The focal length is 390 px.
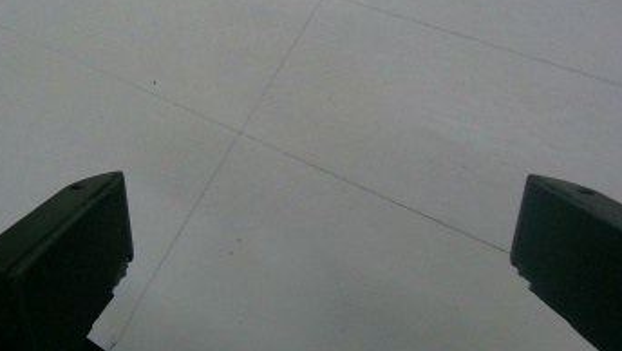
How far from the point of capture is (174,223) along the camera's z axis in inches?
6.78

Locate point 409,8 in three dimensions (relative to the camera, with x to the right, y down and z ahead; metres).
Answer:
(0.051, -0.087, 0.205)

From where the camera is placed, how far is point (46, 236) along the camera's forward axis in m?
0.060

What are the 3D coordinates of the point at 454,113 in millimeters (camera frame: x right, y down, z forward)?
(65, -29, 184)

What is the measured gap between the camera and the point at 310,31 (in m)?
0.203

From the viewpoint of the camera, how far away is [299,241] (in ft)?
0.549

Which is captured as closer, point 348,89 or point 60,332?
point 60,332

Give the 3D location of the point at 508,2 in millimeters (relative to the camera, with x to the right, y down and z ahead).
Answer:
(100, -88, 204)

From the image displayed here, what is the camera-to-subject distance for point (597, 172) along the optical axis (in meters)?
0.173

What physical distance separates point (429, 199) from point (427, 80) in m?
0.059

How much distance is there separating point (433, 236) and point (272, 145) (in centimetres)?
8.0

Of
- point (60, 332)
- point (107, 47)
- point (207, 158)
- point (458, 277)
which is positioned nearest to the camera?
point (60, 332)

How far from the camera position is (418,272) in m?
0.162

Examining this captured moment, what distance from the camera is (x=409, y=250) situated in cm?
16.5

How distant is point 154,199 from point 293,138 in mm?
70

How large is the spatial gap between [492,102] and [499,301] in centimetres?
8.7

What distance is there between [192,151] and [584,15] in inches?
7.95

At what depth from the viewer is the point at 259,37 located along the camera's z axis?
20.4 cm

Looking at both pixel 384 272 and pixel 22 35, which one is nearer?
pixel 384 272

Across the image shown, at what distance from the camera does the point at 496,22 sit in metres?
0.200

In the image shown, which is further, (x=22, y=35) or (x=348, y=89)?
(x=22, y=35)

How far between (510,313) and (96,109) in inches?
8.26

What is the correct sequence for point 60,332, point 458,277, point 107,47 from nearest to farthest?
1. point 60,332
2. point 458,277
3. point 107,47
